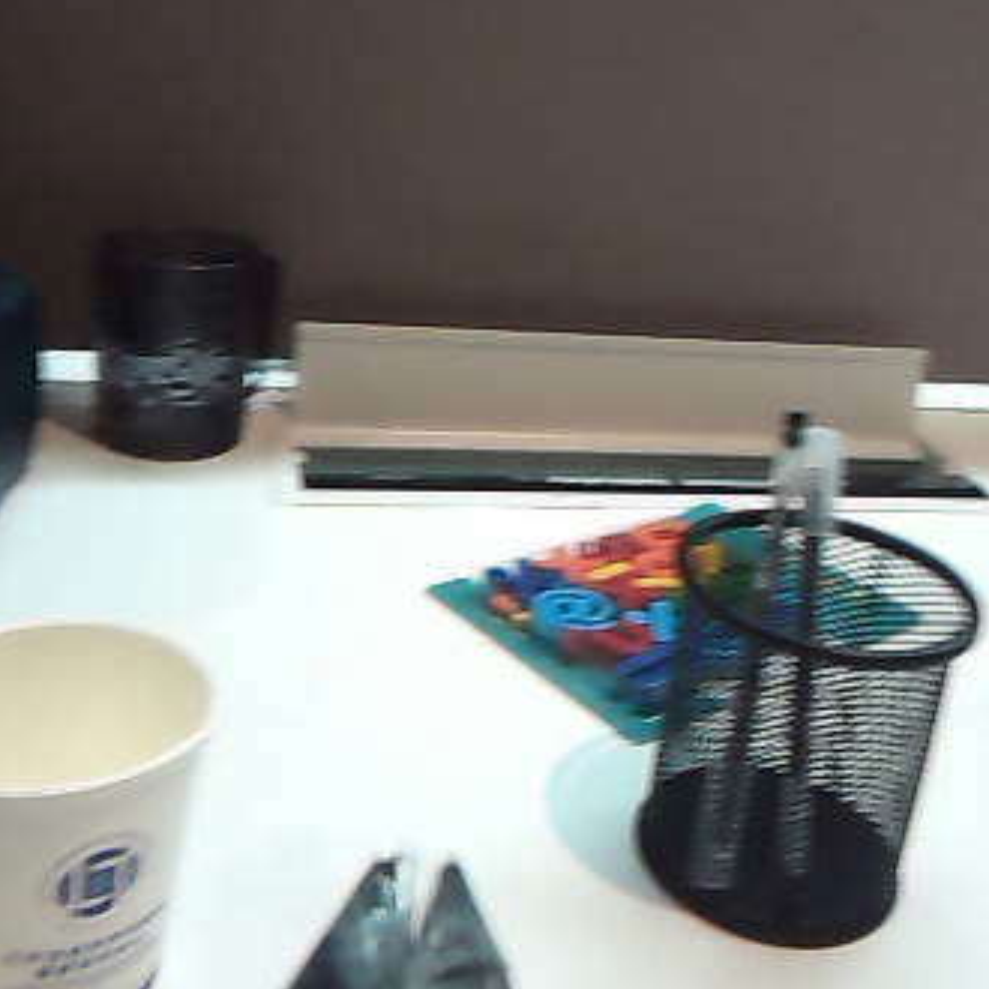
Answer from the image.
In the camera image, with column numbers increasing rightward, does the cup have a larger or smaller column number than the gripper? smaller
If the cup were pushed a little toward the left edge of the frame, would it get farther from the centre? yes
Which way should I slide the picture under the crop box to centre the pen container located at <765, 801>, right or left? left
